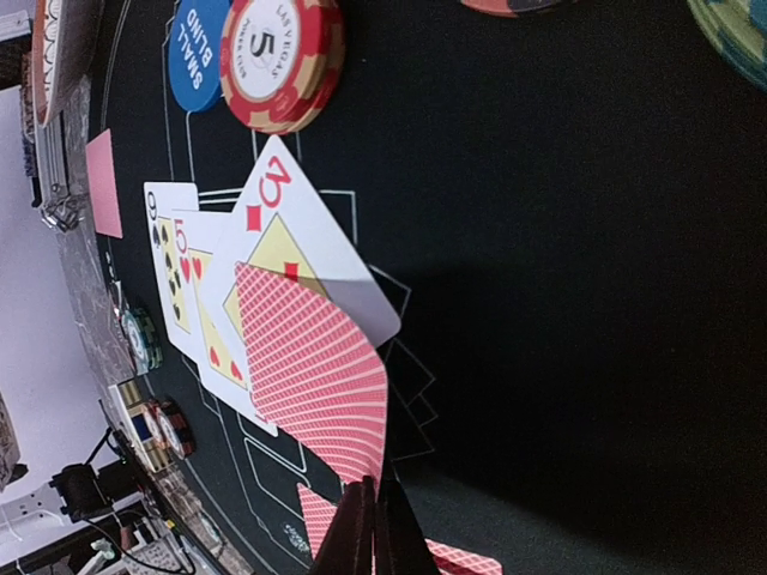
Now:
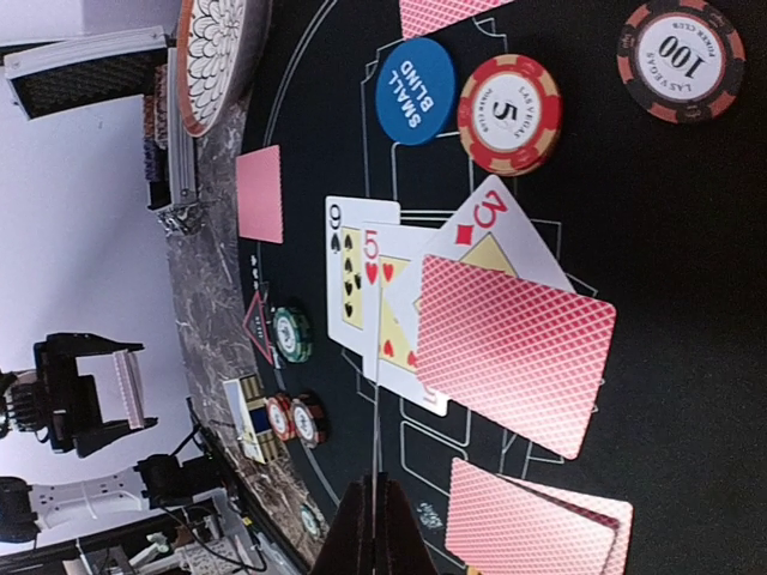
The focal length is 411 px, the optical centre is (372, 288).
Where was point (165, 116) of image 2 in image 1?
[32, 108]
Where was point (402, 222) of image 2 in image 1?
[200, 207]
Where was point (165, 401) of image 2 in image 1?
[81, 404]
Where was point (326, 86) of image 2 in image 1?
[138, 56]
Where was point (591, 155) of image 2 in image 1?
[386, 86]
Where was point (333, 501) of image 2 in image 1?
[218, 511]
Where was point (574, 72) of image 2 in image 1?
out of view
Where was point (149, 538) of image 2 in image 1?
[93, 546]
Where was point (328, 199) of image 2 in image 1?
[145, 186]
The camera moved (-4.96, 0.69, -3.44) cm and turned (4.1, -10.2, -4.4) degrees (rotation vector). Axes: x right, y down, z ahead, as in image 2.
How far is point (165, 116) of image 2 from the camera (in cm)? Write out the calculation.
In image 1: (32, 108)
Lens distortion: too large to triangulate
Depth by eye ≈ 43.3 cm
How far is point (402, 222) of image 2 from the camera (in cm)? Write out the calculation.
In image 1: (200, 207)
Lens distortion: too large to triangulate
Depth by eye ≈ 18.8 cm
